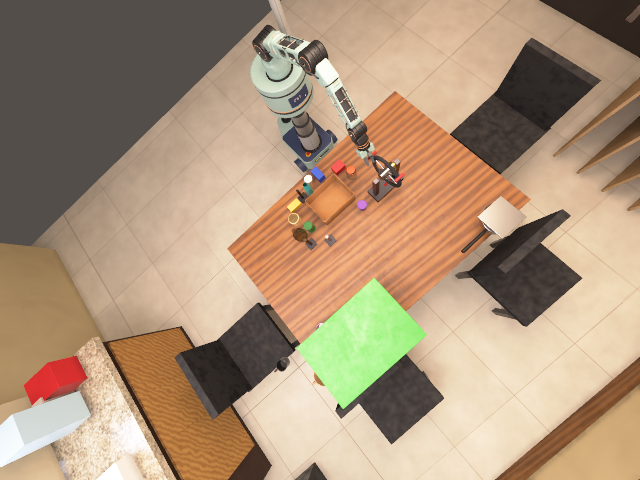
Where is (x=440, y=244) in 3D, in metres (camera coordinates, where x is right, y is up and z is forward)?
(0.727, -0.027, 1.637)

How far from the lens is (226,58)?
10.370 feet

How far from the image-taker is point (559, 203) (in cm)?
221.1

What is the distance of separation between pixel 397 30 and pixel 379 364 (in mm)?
3144

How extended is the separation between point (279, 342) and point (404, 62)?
9.356 feet

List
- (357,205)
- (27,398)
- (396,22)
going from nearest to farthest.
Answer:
(357,205)
(27,398)
(396,22)

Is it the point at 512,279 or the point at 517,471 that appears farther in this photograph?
the point at 517,471

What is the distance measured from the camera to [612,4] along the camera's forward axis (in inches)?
85.32

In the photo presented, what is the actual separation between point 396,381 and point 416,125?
1707 mm

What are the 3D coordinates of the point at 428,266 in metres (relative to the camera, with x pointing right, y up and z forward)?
(0.652, -0.159, 1.631)

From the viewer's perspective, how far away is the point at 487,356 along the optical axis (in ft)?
7.015

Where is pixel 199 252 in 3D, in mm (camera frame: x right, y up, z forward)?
(-1249, -130, 2814)

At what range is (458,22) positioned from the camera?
2648mm

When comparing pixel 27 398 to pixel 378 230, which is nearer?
pixel 378 230

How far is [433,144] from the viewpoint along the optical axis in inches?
68.73

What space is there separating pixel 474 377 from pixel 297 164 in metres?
2.346

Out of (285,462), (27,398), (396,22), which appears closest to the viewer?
(27,398)

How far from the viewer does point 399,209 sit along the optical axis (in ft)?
5.649

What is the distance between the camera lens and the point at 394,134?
181.0cm

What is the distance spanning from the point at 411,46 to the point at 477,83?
75.4 centimetres

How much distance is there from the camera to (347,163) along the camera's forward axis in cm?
184.4

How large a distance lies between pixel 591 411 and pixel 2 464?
11.668ft
